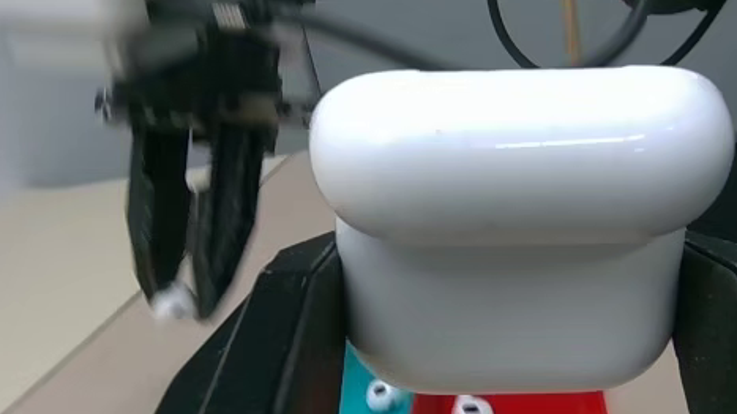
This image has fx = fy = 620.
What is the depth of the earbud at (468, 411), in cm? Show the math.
Physical size ≈ 1.6 cm
Endpoints: (452, 411), (493, 411)
Size in pixels = 493 − 452 = 41 px
Depth = focal length × physical size / size in pixels = 620 × 1.6 / 41 = 24.2 cm
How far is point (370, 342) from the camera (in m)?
0.09
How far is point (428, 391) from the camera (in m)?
0.09
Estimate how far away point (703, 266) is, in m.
0.08
